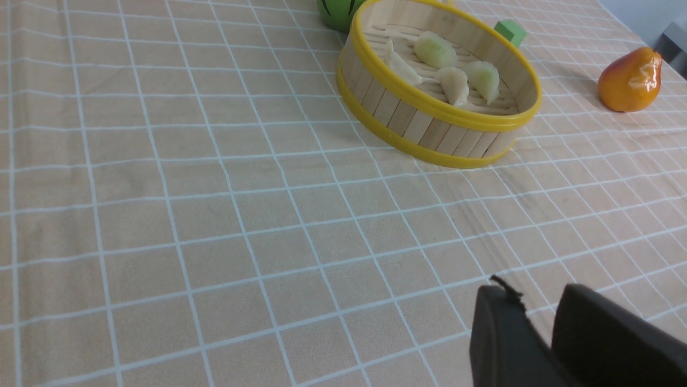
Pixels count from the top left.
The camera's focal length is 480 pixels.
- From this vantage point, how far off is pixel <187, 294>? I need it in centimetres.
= 32.1
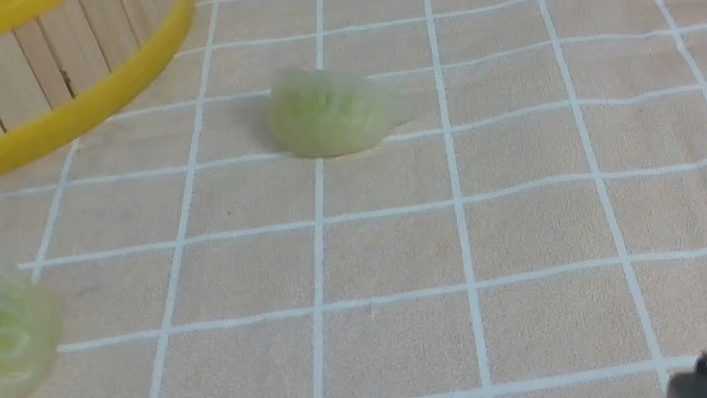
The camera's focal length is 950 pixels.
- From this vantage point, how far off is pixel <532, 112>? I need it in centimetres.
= 34.9
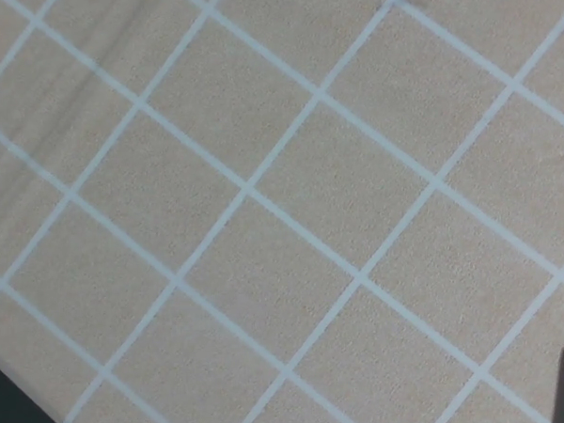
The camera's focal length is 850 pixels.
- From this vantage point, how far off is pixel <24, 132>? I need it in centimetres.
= 30.3
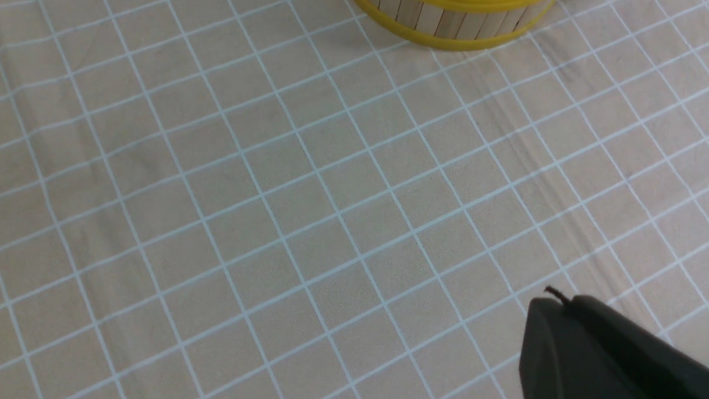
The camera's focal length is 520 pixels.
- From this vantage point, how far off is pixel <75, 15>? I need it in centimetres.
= 45.0
